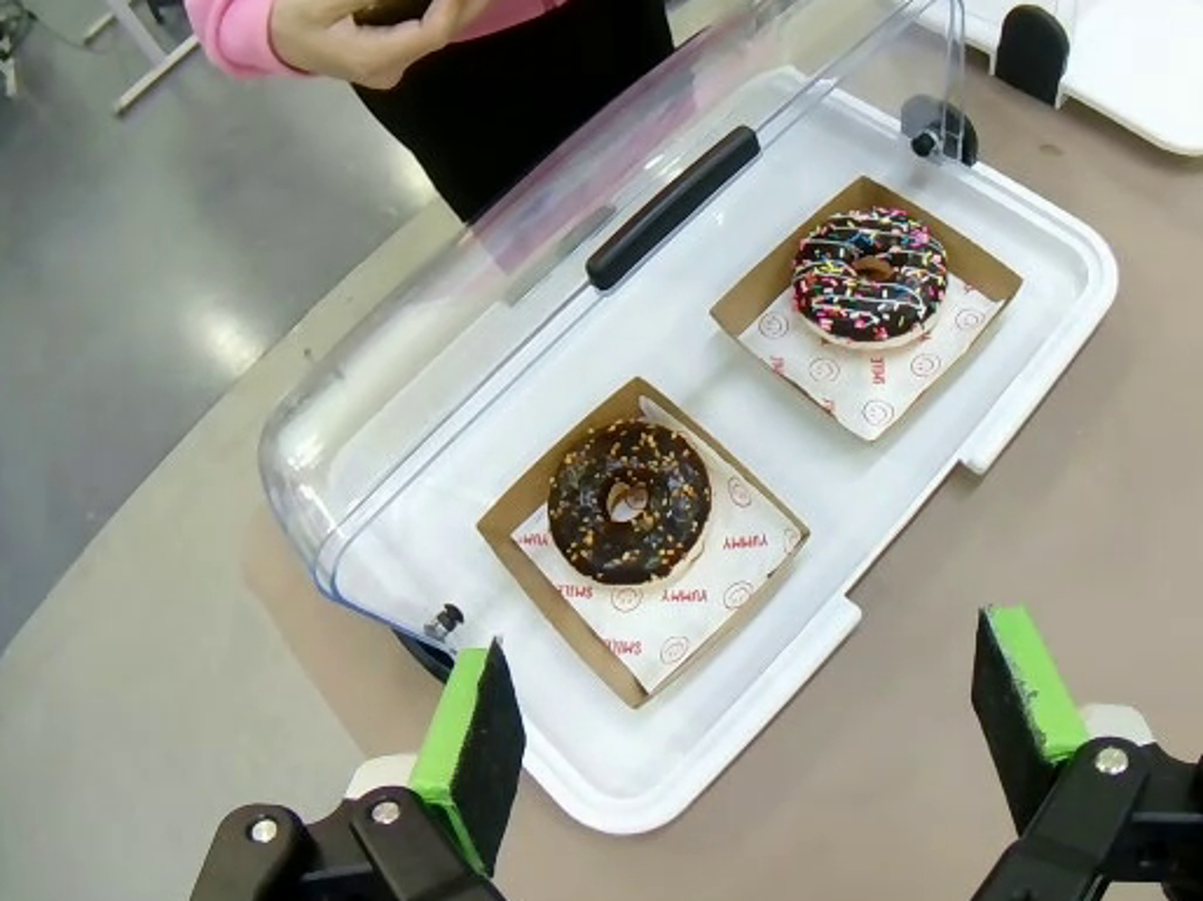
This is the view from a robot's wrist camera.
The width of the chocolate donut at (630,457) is 9.1 centimeters.
